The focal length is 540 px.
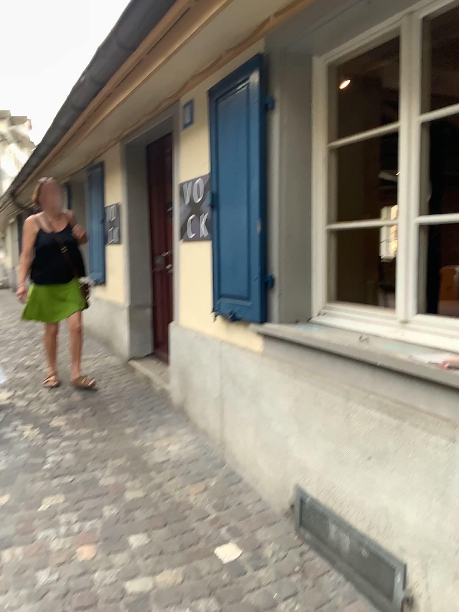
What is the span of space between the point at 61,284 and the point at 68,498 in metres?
2.09

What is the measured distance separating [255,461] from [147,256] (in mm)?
2523

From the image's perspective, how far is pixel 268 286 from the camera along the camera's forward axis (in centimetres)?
255

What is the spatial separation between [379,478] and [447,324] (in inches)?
24.3

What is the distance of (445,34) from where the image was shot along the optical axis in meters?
2.95

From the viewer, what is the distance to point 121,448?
3.31 metres

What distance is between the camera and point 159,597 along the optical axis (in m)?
2.05

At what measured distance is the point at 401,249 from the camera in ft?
6.76

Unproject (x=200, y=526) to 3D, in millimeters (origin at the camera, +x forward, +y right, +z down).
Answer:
(2498, -136, 1023)

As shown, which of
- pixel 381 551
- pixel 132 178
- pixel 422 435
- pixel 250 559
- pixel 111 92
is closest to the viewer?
pixel 422 435

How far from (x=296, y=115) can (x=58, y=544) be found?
220 cm

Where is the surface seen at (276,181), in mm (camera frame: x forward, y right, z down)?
(2488, 214, -577)

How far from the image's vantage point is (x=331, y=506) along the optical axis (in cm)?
216

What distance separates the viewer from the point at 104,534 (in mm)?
2440

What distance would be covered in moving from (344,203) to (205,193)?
2.90 feet

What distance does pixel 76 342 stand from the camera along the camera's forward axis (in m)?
4.60

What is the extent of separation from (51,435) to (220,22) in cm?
263

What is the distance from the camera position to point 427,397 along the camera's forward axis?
1.69m

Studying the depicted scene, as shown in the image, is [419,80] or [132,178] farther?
[132,178]

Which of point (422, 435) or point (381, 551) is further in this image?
point (381, 551)

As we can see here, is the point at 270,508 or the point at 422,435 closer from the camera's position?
the point at 422,435

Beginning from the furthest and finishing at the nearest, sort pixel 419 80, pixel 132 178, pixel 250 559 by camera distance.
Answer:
1. pixel 132 178
2. pixel 250 559
3. pixel 419 80

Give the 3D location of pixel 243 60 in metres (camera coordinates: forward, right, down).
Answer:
(2.74, 0.07, -1.25)
